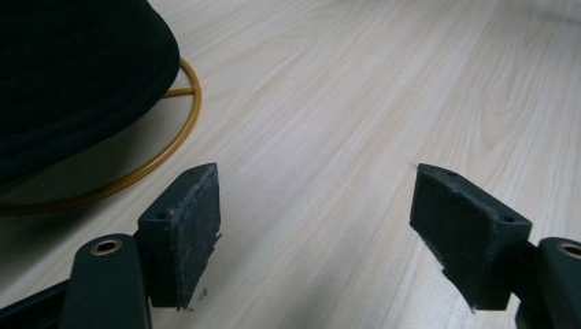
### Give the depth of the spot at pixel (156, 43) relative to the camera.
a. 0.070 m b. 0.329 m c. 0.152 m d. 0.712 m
c

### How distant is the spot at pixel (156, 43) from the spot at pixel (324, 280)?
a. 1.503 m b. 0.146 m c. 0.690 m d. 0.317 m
b

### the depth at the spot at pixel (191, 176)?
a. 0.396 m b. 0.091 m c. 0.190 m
b

